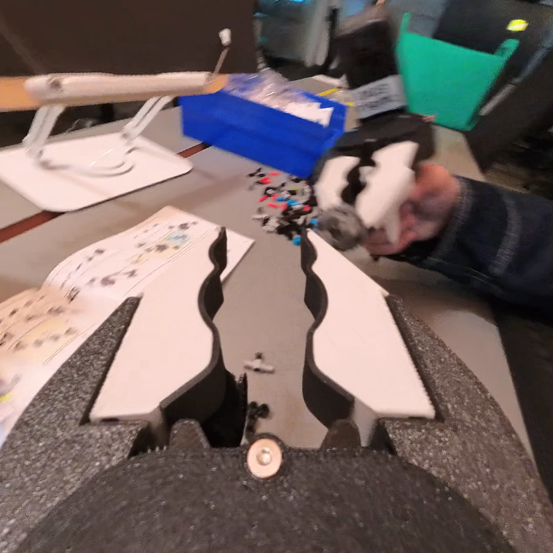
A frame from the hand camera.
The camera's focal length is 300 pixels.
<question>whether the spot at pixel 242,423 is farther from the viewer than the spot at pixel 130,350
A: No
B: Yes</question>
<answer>B</answer>
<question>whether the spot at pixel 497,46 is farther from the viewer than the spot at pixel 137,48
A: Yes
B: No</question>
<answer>A</answer>
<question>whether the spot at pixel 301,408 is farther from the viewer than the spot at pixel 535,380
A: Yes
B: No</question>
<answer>B</answer>
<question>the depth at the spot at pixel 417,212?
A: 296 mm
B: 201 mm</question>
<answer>A</answer>
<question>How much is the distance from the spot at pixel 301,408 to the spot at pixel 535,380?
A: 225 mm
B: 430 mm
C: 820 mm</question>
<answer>A</answer>
